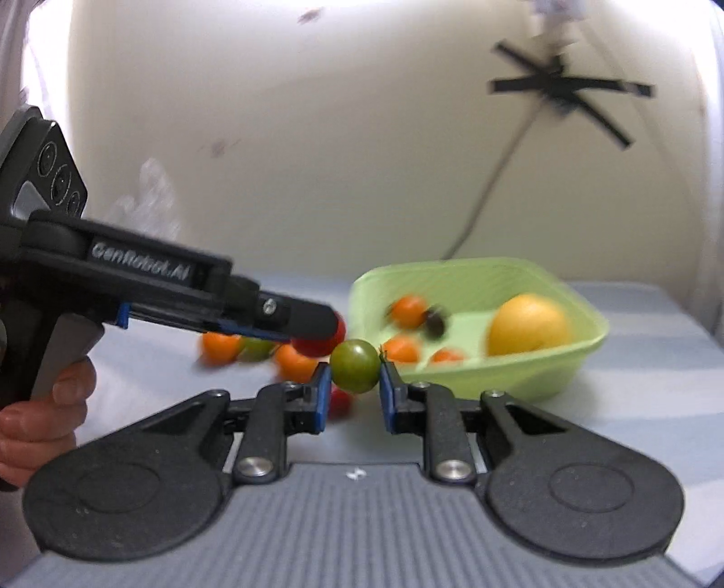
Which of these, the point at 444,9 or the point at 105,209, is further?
the point at 105,209

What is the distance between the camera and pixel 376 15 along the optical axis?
1.094 feet

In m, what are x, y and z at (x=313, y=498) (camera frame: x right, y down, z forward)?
(-0.007, 0.034, 0.047)

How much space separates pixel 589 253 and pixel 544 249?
0.068 meters

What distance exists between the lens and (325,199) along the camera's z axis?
0.471 meters

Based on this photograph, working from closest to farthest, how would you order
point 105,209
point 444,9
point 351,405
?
point 351,405 < point 444,9 < point 105,209

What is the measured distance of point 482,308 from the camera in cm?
33.3

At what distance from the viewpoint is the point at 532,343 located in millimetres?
187

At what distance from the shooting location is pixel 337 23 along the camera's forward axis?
1.160ft

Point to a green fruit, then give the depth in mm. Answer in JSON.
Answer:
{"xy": [355, 366], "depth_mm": 128}

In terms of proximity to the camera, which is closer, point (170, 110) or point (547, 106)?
point (547, 106)

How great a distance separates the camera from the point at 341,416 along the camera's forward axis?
0.710 ft

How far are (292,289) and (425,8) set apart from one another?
16.97 inches

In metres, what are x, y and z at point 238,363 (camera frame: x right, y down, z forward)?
(-0.106, 0.067, 0.289)

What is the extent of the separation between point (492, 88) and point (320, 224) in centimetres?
31.0

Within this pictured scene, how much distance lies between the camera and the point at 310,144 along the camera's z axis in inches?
17.47

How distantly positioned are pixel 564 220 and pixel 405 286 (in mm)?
240

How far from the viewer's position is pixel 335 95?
40.3 cm
